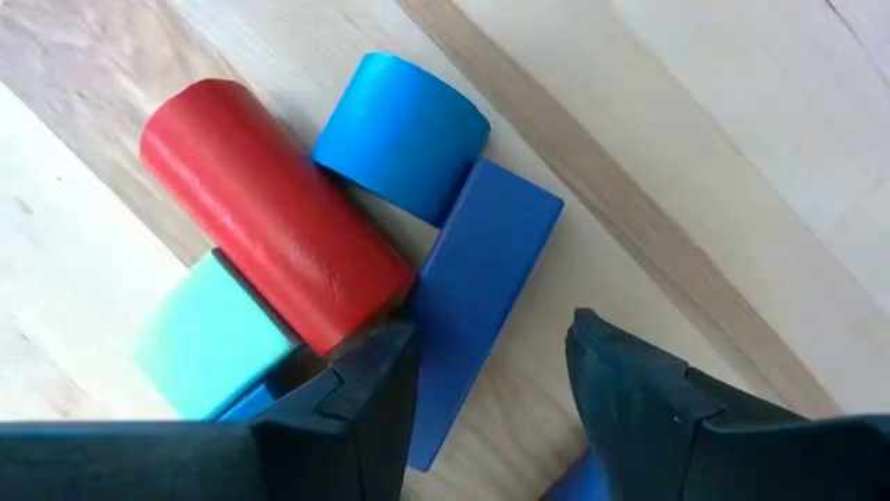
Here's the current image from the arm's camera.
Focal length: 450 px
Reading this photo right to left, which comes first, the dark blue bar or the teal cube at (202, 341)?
The dark blue bar
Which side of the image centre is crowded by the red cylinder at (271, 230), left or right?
Left
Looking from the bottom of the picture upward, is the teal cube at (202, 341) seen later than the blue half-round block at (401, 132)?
No
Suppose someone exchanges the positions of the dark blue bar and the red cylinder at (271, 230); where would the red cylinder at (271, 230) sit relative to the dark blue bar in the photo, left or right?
Right
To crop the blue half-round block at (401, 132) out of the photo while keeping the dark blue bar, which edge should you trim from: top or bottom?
Top
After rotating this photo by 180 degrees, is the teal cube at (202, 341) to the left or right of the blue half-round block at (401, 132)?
Right
